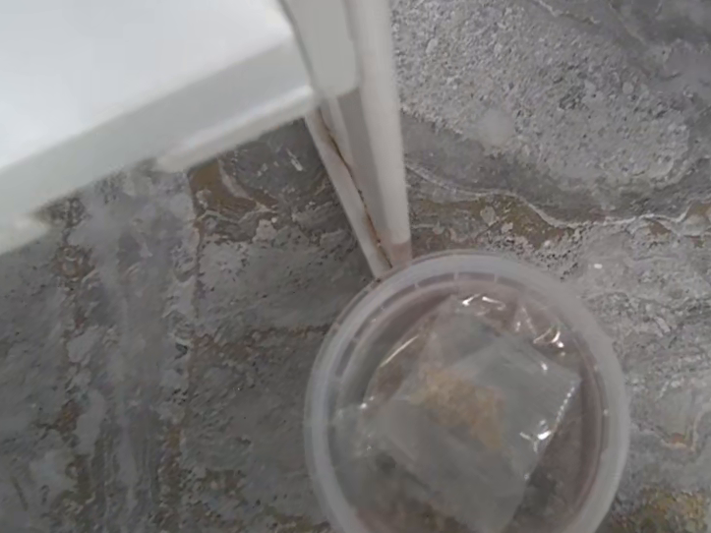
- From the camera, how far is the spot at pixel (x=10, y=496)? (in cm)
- I'd estimate 21.0 cm.
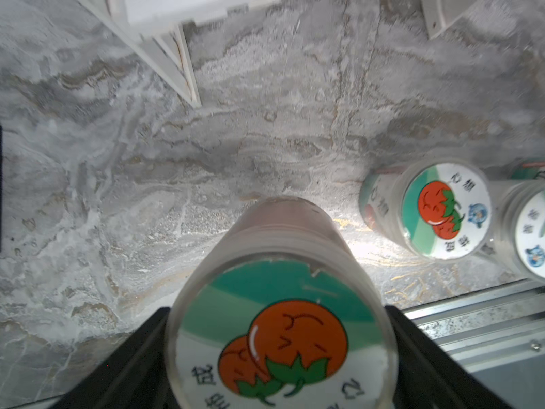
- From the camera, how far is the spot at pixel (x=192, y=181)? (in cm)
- I'd estimate 26.7 cm.
